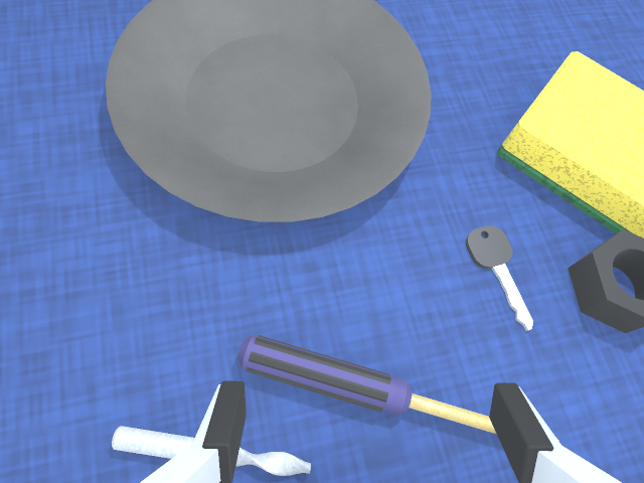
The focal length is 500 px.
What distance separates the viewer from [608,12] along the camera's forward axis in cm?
32.1

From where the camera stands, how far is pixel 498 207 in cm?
25.3

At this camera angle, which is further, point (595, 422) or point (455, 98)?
point (455, 98)

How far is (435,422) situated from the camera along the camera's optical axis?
207 millimetres

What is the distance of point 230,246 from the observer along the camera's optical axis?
9.04 inches

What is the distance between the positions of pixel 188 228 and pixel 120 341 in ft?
0.190

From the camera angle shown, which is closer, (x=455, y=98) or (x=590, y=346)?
(x=590, y=346)

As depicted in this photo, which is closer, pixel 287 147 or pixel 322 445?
pixel 322 445

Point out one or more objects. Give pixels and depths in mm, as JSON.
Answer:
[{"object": "plate", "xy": [269, 103], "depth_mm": 260}, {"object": "sponge", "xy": [586, 143], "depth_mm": 239}, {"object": "key", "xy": [496, 260], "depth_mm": 237}, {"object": "nut", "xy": [603, 286], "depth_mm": 218}, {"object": "screwdriver", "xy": [344, 380], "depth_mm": 196}]

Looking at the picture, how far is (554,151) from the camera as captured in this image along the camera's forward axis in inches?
9.41

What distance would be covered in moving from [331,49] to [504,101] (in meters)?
0.102

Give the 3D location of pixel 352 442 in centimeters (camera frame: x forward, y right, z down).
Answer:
(20.1, 1.2, 8.1)

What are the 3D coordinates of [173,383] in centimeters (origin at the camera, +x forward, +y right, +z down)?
(20.3, -6.1, 5.8)

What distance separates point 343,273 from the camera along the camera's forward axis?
9.05 inches

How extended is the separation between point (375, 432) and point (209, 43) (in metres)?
0.214

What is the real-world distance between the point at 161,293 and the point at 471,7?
0.253 metres

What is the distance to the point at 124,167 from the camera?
24.1 cm

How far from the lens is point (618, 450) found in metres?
0.210
